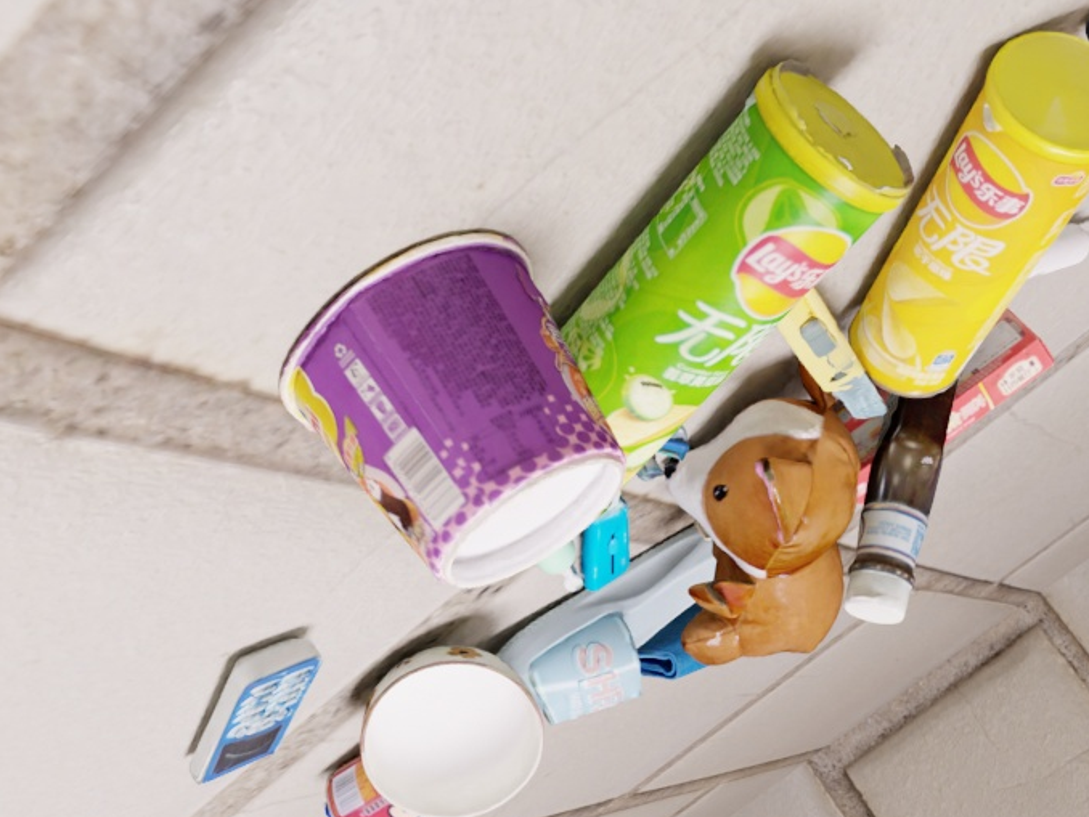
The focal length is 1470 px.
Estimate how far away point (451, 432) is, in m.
0.51
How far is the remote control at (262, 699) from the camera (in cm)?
80.1
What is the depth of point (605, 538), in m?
0.87
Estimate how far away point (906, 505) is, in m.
0.85
